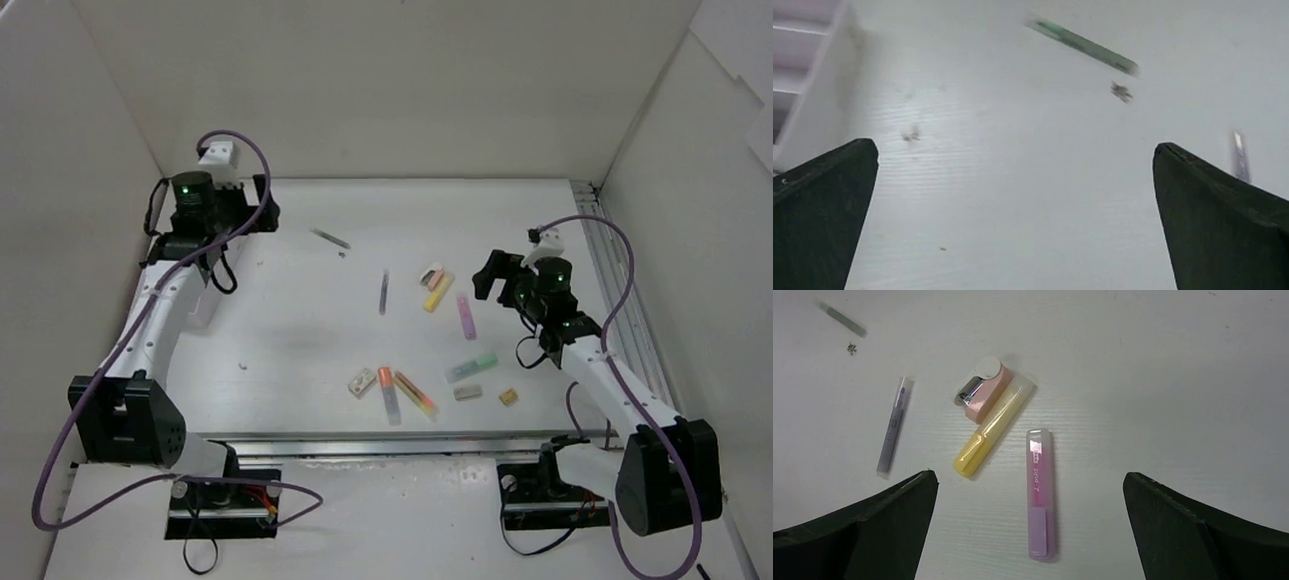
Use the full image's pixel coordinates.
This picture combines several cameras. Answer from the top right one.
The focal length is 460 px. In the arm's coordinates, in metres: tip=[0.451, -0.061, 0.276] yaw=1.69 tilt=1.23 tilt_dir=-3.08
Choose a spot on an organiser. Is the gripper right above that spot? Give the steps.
Organiser: pixel (819, 87)
Spot straight below the gripper: (974, 217)
Error right in the picture ≈ -0.112 m
Error up in the picture ≈ 0.075 m
Picture right, in the arm's axes = (cos(yaw), sin(yaw)) = (cos(1.69), sin(1.69)) = (-0.119, 0.993)
Picture up, in the arm's axes = (-sin(yaw), cos(yaw)) = (-0.993, -0.119)
Move = error right × picture right + error up × picture up = -0.112 × (-0.119, 0.993) + 0.075 × (-0.993, -0.119) = (-0.061, -0.120) m
Goal = tip + move = (0.451, -0.061) + (-0.061, -0.120) = (0.390, -0.181) m
Distance to move = √((-0.061)² + (-0.120)²) = 0.135 m
Lined up (within 0.02 m)? 0.135 ≥ 0.02, so no
